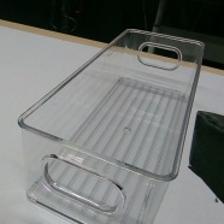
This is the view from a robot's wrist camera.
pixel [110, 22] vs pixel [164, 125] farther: Pixel [110, 22].
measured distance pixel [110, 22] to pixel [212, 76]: 163.8cm.
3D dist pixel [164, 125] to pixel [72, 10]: 197.4cm.
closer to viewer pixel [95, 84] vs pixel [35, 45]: Pixel [95, 84].
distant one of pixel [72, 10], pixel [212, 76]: Pixel [72, 10].
